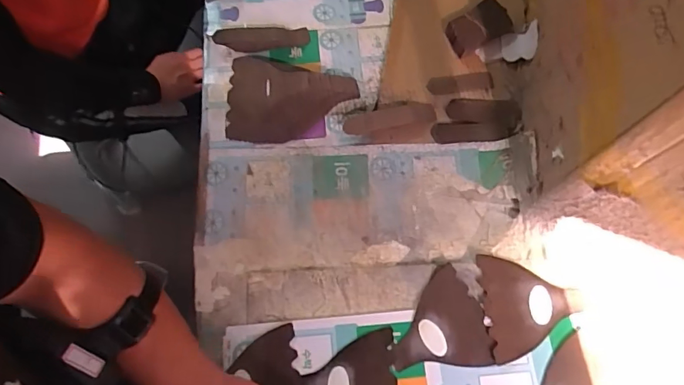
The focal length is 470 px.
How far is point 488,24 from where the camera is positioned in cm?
78.3

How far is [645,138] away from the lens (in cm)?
43.5

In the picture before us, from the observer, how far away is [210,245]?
66.5 centimetres

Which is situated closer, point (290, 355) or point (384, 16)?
point (290, 355)

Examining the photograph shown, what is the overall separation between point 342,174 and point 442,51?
0.882 ft

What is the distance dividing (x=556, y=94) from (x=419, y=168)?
215 mm

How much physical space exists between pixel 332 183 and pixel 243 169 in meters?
0.14

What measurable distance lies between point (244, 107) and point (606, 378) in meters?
0.63

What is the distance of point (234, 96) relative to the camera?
745 mm

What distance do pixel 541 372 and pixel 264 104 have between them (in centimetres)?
54.1

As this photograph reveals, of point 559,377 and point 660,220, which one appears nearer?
point 660,220

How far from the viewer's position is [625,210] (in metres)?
0.52

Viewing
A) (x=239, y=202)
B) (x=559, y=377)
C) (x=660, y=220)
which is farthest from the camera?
(x=239, y=202)

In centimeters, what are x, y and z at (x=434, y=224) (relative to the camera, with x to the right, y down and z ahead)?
(13.9, 4.8, 69.6)

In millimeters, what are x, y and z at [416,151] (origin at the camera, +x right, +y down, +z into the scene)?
(115, -63, 716)

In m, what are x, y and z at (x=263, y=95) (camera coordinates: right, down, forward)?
(-0.122, -0.149, 0.720)

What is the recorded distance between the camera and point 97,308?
40.5cm

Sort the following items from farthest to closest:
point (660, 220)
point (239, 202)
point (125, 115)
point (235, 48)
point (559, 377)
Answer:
1. point (125, 115)
2. point (235, 48)
3. point (239, 202)
4. point (559, 377)
5. point (660, 220)

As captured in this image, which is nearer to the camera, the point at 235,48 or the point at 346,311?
the point at 346,311

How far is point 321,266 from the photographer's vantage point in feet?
2.17

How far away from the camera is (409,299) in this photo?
0.64m

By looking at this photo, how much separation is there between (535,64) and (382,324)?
18.51 inches

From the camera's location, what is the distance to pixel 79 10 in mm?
847
